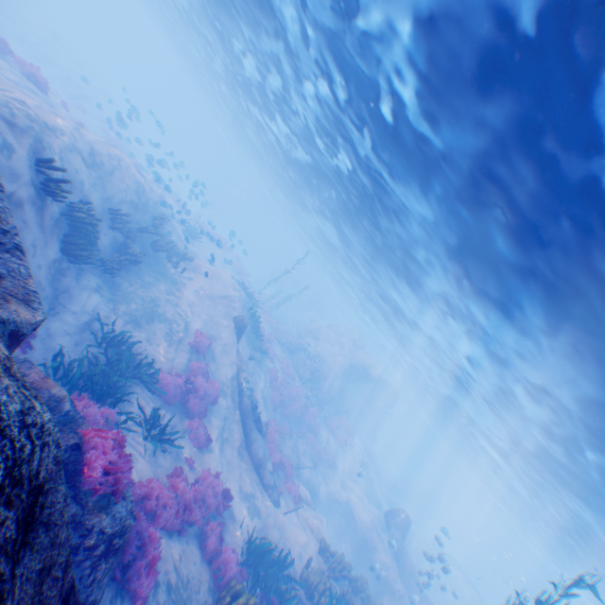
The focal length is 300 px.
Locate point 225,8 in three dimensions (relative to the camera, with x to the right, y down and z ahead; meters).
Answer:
(-4.66, -17.80, 18.28)

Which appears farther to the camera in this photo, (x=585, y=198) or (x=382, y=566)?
(x=382, y=566)

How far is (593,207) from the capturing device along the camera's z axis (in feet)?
21.7

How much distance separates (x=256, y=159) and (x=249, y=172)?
22815mm

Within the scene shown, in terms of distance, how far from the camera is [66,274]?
10094 mm

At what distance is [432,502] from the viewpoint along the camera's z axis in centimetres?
4566

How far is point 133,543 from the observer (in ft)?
17.9

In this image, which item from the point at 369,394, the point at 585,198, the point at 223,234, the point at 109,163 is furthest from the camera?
the point at 223,234

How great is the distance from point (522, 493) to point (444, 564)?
20839 mm

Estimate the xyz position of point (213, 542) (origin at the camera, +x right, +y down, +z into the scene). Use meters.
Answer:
(-2.50, 6.71, 8.47)

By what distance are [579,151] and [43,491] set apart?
378 inches

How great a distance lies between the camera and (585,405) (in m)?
11.3

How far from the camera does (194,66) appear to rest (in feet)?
138

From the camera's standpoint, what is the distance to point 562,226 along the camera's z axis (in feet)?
24.7

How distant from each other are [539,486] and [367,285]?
21057 mm

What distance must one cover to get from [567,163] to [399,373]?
51195 mm

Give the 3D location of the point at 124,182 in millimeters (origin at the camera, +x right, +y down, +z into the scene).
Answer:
(-8468, -5683, 14375)

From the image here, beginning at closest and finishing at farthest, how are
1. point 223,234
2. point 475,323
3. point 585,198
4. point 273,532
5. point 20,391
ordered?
point 20,391, point 585,198, point 273,532, point 475,323, point 223,234

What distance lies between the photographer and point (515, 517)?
1586 inches

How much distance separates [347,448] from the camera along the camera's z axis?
2947cm

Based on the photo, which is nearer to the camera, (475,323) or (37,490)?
(37,490)

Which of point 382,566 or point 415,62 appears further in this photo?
point 382,566

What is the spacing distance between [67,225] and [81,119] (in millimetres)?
14609
